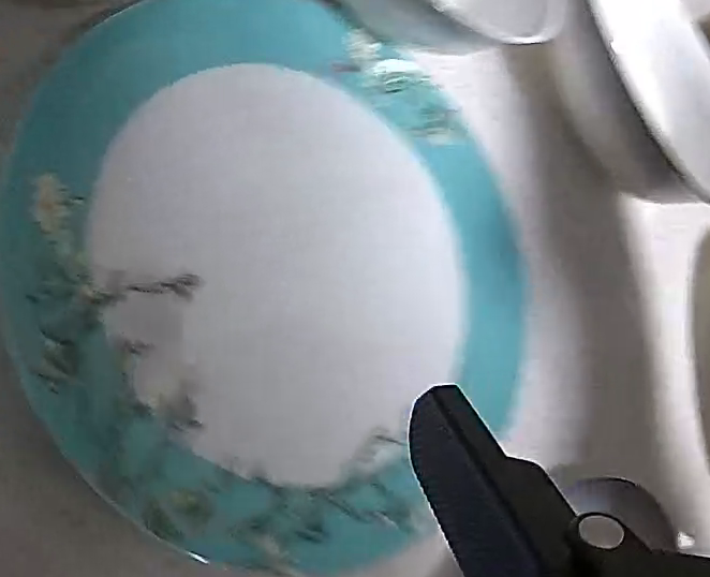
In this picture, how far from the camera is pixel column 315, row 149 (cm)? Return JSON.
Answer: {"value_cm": 22.6}
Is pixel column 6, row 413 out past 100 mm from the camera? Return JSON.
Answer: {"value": true}
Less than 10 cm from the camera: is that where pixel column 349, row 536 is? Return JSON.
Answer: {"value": false}
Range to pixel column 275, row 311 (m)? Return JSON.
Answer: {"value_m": 0.202}
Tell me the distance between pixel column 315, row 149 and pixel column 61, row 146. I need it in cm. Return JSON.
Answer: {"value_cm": 9.2}
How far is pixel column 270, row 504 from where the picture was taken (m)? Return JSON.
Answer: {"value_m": 0.186}
